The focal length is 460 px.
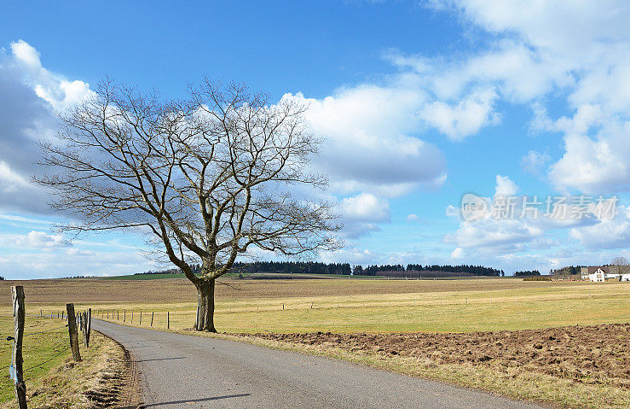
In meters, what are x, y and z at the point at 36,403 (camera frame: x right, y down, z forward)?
(-5.58, 3.98, 9.12)

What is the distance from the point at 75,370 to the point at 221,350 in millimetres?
4993

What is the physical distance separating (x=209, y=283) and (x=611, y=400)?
2452 centimetres

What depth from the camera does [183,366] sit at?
13.0 meters

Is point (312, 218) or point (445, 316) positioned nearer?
point (312, 218)

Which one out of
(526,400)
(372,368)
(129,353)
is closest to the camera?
(526,400)

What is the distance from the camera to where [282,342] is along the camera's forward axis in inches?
759

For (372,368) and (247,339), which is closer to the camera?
(372,368)

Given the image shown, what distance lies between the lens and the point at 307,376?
10775 mm

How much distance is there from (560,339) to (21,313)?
18.7 meters

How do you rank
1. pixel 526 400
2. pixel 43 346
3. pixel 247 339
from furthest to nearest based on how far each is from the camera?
pixel 43 346, pixel 247 339, pixel 526 400

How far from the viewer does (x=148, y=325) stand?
158 ft

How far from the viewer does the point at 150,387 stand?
10.2 metres

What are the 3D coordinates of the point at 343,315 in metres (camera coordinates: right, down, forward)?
(3.32, 12.81, 53.01)

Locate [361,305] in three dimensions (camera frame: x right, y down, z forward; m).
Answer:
(6.92, 14.94, 68.14)

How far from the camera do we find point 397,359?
526 inches

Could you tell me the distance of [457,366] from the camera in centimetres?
1172

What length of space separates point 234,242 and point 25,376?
13368 millimetres

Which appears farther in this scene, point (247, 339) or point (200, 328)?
point (200, 328)

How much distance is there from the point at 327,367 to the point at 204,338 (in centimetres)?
1301

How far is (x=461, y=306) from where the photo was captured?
5729 centimetres

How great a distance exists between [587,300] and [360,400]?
2262 inches

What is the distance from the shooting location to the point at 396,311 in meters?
55.1
